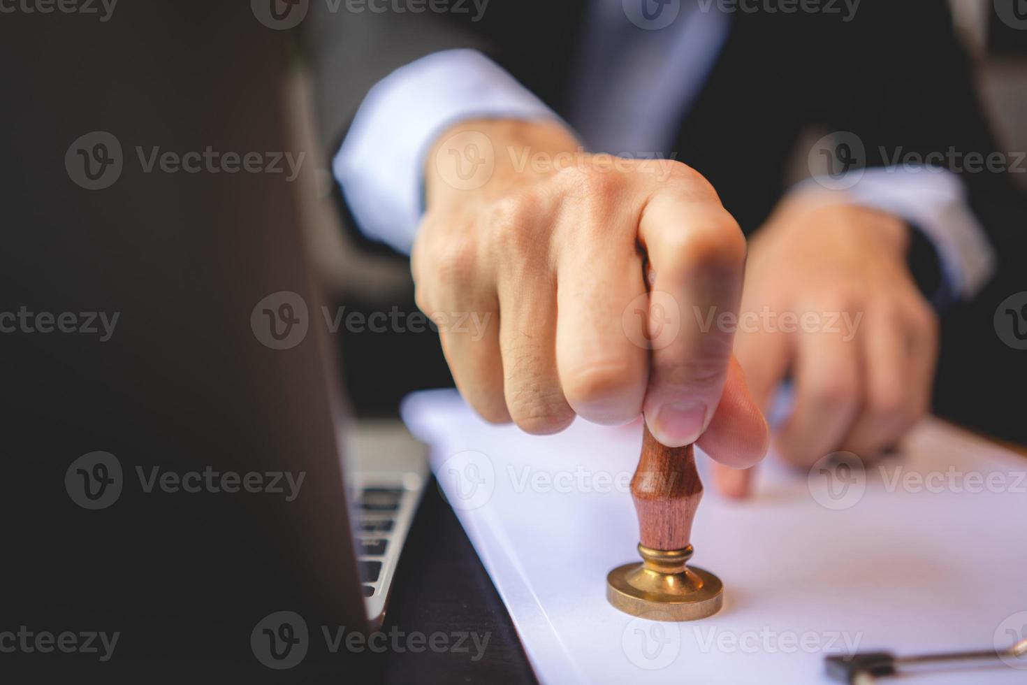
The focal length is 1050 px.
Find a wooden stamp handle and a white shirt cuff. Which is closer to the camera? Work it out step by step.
Wooden stamp handle: at (666, 494), depth ~ 23.7 cm
White shirt cuff: at (414, 133), depth ~ 40.8 cm
Depths: 23.7 < 40.8
Answer: wooden stamp handle
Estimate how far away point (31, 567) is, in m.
0.21
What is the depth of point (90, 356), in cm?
19.7
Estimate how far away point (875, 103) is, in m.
0.54
